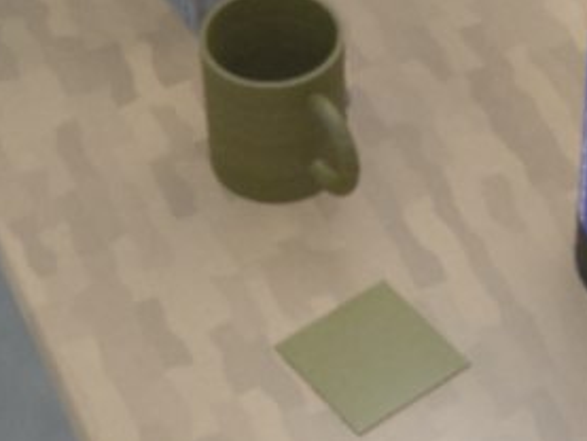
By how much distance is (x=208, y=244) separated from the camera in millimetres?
1246

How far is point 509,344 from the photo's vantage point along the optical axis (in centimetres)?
119.6

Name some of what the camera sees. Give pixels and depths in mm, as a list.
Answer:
- mug (278, 119): 1216 mm

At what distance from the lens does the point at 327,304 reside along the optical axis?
121.7cm

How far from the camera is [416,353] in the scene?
1192 mm
